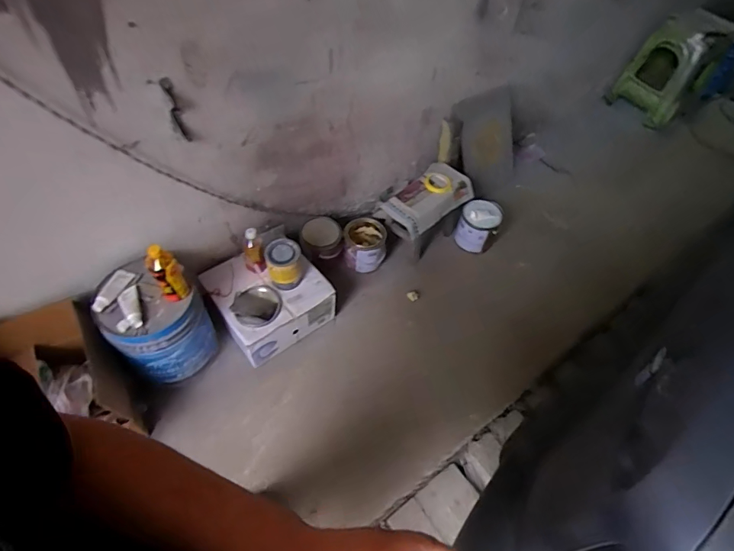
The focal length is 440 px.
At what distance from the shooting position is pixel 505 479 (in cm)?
78.9

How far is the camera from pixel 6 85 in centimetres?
78.6

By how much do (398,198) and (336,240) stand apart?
11.52 inches

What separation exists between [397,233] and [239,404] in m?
0.857

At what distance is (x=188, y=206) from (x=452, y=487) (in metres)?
1.131

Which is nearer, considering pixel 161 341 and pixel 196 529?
pixel 196 529

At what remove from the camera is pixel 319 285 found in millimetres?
1474

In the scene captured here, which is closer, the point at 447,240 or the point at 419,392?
the point at 419,392

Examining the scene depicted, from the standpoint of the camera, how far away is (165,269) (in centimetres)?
109.4

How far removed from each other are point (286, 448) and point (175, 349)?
0.453 metres

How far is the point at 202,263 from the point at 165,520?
3.899 ft

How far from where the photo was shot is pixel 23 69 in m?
0.824

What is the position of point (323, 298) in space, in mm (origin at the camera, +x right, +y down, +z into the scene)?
(-141, 76, 1427)

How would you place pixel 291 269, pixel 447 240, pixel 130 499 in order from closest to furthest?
pixel 130 499 < pixel 291 269 < pixel 447 240

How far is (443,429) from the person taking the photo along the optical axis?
139.2 cm

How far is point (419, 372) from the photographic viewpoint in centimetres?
151.4

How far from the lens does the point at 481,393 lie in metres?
1.487

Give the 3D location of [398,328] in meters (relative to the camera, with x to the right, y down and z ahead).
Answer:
(0.117, 0.196, 1.611)

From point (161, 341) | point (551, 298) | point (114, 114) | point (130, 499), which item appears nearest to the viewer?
point (130, 499)

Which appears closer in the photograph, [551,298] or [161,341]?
[161,341]

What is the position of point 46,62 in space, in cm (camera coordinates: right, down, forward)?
(-62.0, -41.3, 84.4)

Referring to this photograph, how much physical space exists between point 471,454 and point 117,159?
1284 mm

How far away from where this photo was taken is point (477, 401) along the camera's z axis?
147.1 cm
